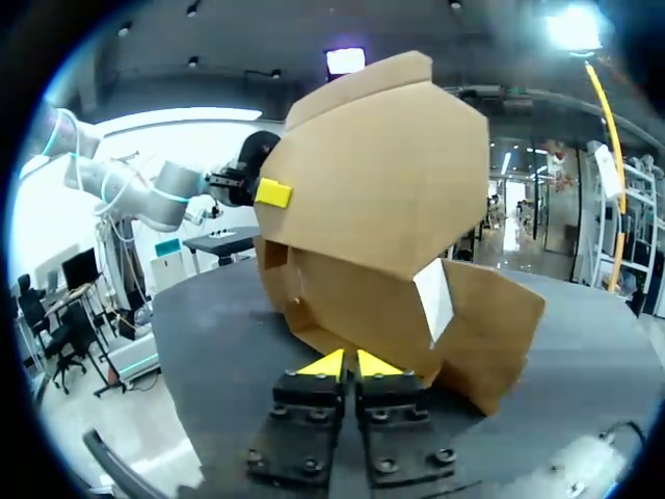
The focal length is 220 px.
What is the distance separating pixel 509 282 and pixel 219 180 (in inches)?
12.23

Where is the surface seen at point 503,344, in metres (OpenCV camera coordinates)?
(0.111, 0.056, 0.119)

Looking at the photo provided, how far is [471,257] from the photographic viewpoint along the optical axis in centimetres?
246.2

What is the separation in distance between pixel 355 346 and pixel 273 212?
7.58 inches

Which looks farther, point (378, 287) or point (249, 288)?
point (249, 288)

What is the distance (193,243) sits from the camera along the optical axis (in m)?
1.440

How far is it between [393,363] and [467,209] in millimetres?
198

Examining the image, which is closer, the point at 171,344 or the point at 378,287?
the point at 378,287

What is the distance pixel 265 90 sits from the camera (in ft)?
8.346

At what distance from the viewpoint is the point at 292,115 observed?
0.711 feet

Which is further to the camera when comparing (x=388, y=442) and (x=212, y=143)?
(x=212, y=143)

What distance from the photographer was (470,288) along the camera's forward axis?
0.134 m

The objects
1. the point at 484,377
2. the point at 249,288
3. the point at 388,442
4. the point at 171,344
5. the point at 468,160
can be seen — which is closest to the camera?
the point at 388,442

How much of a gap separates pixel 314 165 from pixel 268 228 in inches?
3.69

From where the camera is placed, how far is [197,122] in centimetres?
207.7

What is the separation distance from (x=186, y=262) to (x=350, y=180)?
9.295 ft

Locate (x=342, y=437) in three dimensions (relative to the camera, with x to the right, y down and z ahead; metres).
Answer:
(-0.005, 0.146, 0.145)

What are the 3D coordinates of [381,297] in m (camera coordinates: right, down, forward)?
(0.033, 0.030, 0.207)

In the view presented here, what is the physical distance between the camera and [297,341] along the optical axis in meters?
0.288

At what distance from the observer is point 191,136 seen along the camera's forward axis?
2.084 meters

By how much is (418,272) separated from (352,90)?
0.169m

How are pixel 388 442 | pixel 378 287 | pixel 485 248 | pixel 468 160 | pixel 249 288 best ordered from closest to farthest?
1. pixel 388 442
2. pixel 468 160
3. pixel 378 287
4. pixel 249 288
5. pixel 485 248

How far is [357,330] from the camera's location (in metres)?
0.256
